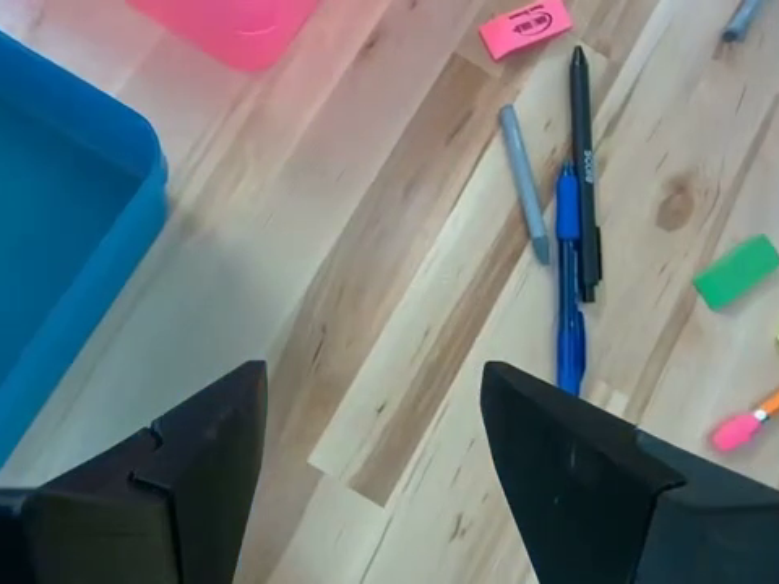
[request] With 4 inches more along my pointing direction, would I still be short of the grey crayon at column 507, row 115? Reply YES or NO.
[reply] YES
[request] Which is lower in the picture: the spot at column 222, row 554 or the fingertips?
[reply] the spot at column 222, row 554
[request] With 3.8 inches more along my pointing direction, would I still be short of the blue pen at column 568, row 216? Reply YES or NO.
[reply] YES
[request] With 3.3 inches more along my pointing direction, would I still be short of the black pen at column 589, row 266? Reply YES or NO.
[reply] YES
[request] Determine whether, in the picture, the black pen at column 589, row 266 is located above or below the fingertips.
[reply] above
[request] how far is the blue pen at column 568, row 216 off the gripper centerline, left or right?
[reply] 11.2 centimeters right
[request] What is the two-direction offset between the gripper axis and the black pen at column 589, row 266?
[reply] 12.3 centimeters right and 2.4 centimeters down
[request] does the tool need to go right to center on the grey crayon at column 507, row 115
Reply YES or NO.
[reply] YES
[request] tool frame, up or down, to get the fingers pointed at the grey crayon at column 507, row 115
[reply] up
